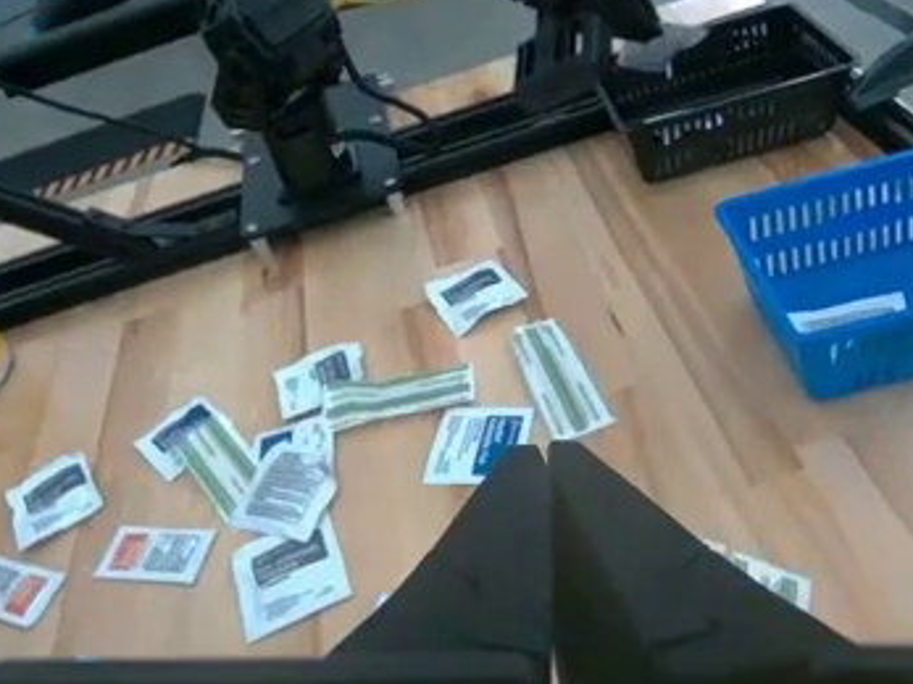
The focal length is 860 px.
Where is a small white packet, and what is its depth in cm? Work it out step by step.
Position in the image: (480, 290)
Opposite edges: (436, 314), (507, 272)
Size in pixels = sqrt((507 - 436)^2 + (314 - 272)^2) = 82 px
Actual size ≈ 5.2 cm
Distance = focal length * actual size / size in pixels = 860 * 5.2 / 82 = 54.5 cm
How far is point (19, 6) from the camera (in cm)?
112.8
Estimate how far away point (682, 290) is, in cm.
48.6
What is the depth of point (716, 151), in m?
0.56
